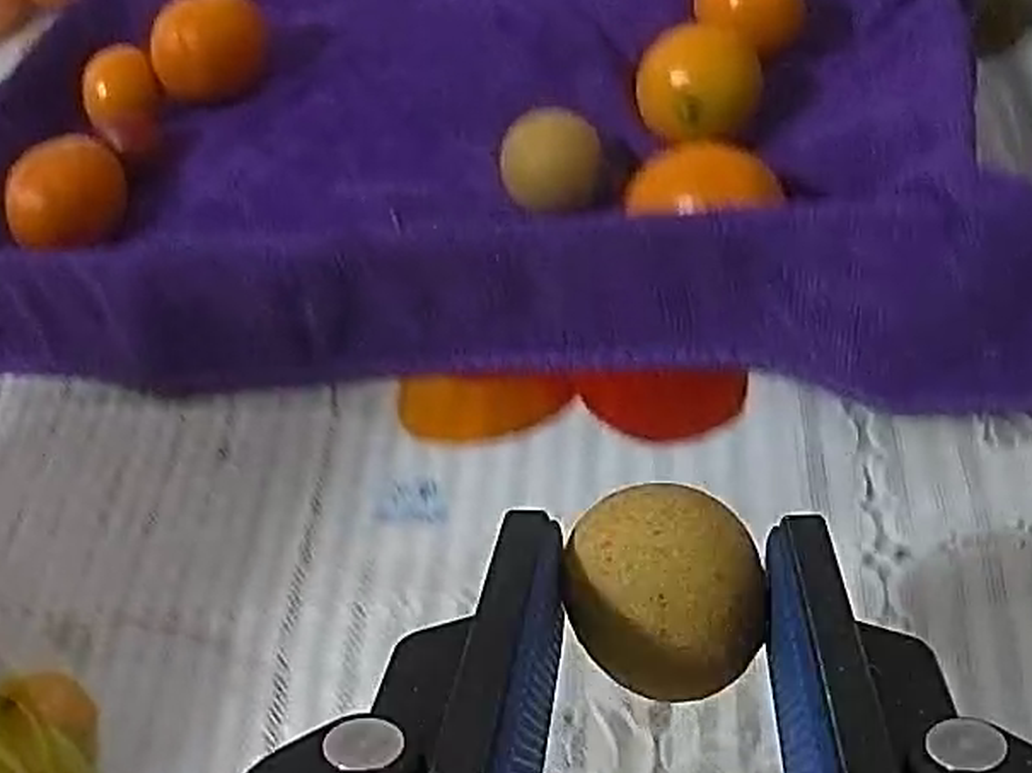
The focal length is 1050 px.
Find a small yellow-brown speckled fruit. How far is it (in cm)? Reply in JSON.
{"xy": [666, 582], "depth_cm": 11.1}
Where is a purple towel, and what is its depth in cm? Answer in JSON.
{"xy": [382, 98], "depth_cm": 32.9}
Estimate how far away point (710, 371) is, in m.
0.235
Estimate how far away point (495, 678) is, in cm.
8.8
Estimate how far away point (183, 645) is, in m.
0.205
